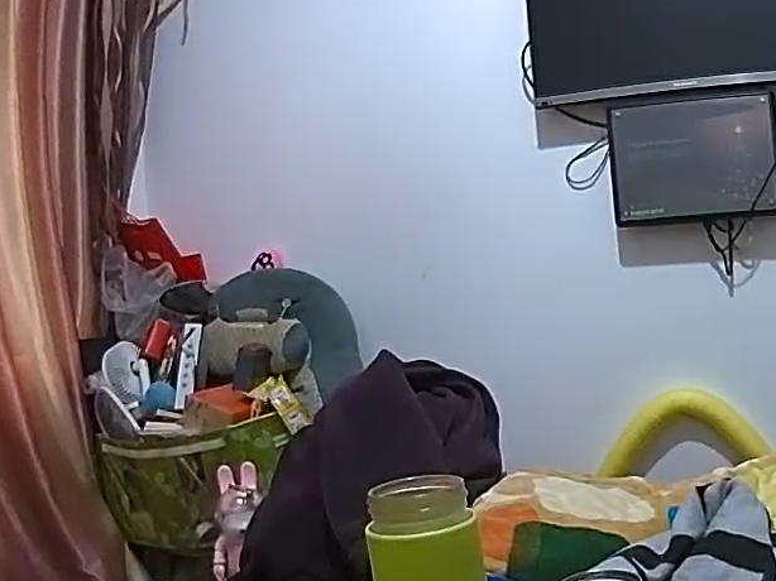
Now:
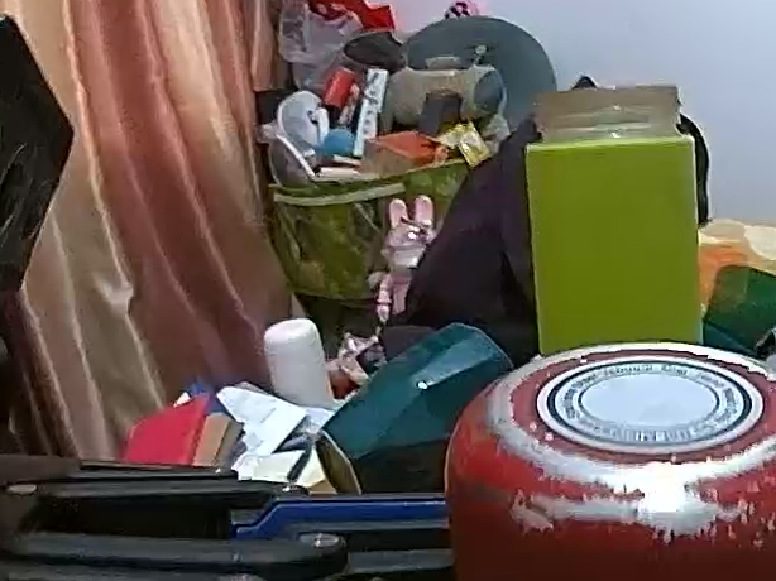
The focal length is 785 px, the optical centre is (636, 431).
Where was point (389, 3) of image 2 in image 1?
[200, 251]
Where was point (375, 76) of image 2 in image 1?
[191, 330]
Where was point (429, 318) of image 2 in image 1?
[263, 580]
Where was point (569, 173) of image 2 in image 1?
[397, 554]
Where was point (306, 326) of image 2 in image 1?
out of view
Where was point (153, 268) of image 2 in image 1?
out of view
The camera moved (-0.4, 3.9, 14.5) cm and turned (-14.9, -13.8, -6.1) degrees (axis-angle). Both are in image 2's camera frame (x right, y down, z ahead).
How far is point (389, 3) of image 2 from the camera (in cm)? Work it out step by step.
Match in image 1: (200, 251)
Lens distortion: too large to triangulate
Estimated depth ≈ 198.1 cm
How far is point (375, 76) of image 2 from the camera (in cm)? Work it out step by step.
Match in image 1: (191, 330)
Lens distortion: too large to triangulate
Estimated depth ≈ 177.5 cm
